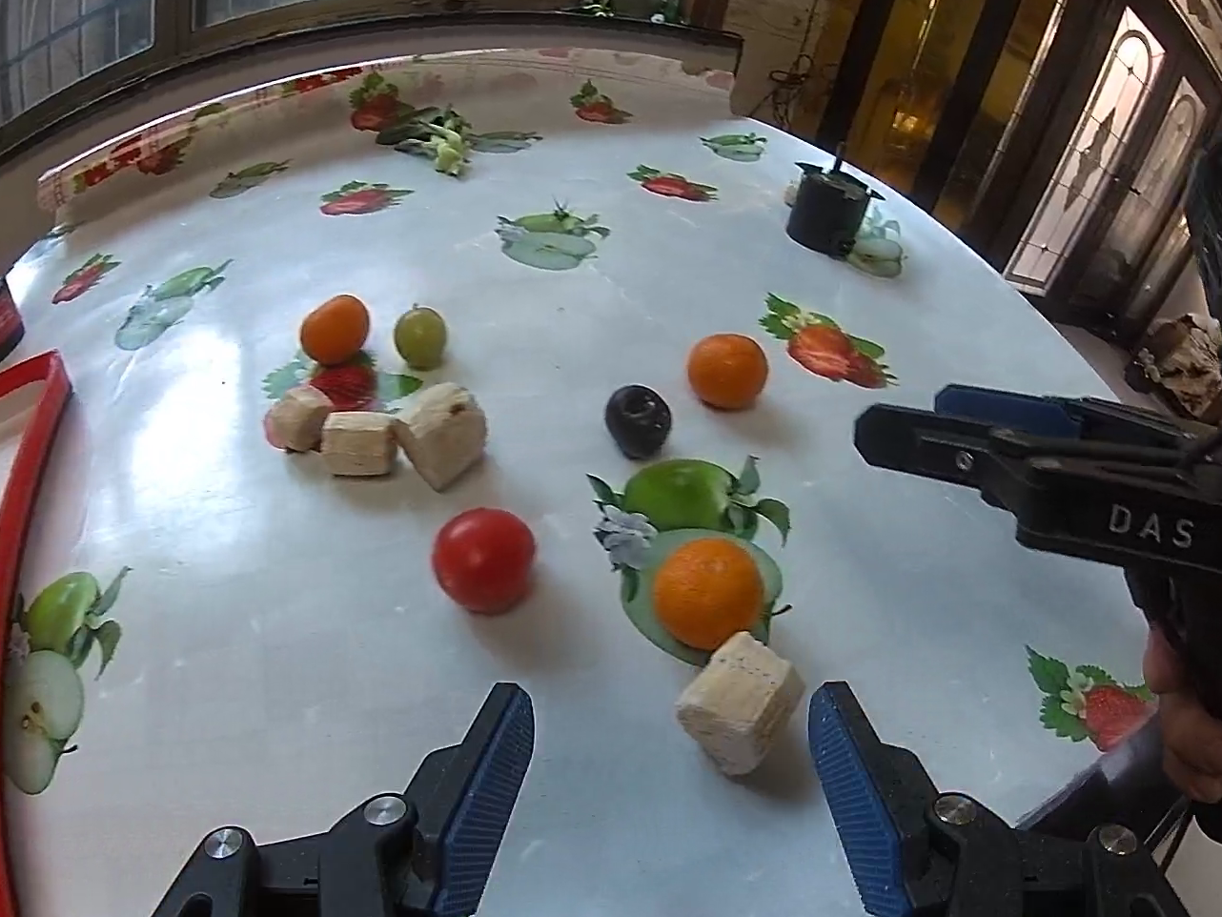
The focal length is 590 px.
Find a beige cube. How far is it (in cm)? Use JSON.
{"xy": [743, 704], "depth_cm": 15.1}
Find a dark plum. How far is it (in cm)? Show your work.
Position in the image: (638, 420)
Endpoints: (622, 386), (657, 455)
Span in the image = √((657 - 622)² + (455 - 386)²) = 77 px
True span ≈ 3.0 cm
Distance = focal length × true span / span in the image = 590 × 3.0 / 77 = 23.0 cm
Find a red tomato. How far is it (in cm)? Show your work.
Position in the image: (482, 559)
Endpoints: (477, 614), (488, 508)
Span in the image = √((488 - 477)² + (614 - 508)²) = 107 px
True span ≈ 3.2 cm
Distance = focal length × true span / span in the image = 590 × 3.2 / 107 = 17.6 cm
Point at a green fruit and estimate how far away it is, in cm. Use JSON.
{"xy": [420, 335], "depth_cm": 23.3}
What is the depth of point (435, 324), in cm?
23.6
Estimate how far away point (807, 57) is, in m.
1.11
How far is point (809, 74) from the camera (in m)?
1.15
